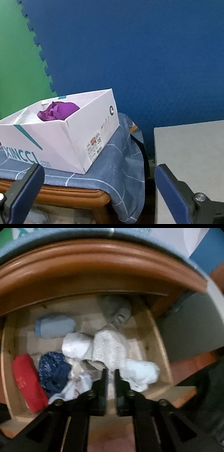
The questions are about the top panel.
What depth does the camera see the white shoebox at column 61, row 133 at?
26.1 cm
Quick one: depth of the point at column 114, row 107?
44.6 cm
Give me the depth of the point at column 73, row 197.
24.0 cm
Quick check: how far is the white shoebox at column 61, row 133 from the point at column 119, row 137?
20.1 cm
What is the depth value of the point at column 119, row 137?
42.7 cm
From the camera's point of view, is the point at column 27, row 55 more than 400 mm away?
yes
